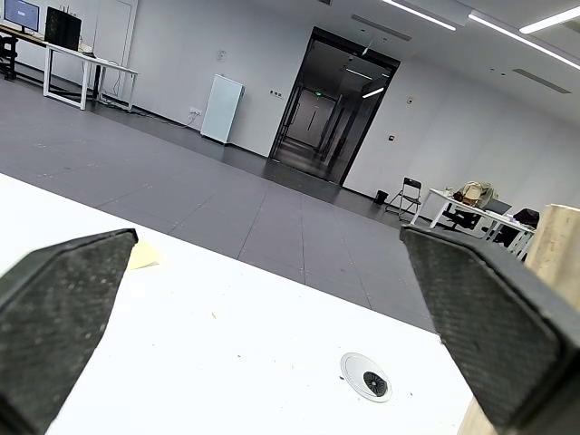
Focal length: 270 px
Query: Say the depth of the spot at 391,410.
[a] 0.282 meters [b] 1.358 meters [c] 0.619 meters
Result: [a]
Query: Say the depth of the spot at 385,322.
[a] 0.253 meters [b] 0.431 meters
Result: [b]
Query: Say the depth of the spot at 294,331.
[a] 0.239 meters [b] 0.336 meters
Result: [b]
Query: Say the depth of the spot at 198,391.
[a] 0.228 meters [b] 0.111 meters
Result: [a]
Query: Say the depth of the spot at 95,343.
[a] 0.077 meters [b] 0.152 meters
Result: [a]
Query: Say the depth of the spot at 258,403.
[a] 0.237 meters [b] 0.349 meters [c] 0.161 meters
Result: [a]
